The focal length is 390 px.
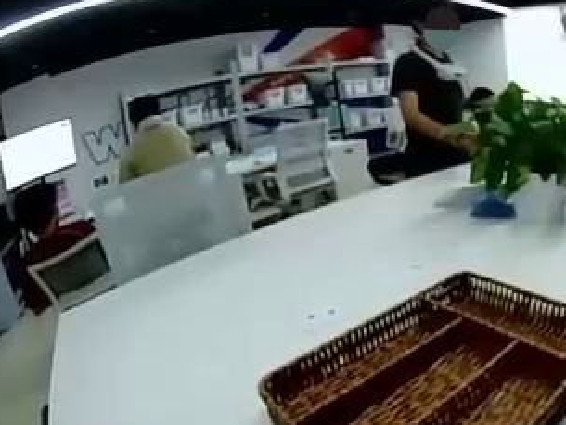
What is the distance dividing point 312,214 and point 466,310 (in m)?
0.76

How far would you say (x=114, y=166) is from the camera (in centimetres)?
445.8

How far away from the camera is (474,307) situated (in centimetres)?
50.8

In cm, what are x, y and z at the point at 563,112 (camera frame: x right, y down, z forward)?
(55.2, -23.7, 64.0)

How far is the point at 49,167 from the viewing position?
9.108 ft

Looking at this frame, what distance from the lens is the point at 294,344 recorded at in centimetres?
54.4

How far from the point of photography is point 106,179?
14.560ft

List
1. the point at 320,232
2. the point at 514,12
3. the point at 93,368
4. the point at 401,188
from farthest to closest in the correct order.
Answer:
the point at 514,12
the point at 401,188
the point at 320,232
the point at 93,368

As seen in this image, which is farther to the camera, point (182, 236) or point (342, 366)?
point (182, 236)

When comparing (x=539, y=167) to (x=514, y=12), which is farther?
(x=514, y=12)

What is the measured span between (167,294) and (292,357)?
436 mm

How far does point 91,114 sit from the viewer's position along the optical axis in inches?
169.22

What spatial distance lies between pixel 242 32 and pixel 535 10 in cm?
407.1

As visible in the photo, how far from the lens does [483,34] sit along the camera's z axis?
522.7 cm

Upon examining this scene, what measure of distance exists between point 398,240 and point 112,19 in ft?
15.46

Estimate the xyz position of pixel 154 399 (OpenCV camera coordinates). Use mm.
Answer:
(-193, 247, 486)

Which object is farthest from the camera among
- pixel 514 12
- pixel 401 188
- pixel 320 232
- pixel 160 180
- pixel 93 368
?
pixel 514 12

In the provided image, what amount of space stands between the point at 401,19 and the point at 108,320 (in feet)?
19.86

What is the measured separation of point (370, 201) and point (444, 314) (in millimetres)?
791

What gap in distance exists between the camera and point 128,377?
0.56 metres

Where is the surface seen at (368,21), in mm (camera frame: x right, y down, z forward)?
(1086, -2891, 5271)

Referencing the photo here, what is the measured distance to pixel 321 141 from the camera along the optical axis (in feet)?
9.71

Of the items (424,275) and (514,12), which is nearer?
(424,275)
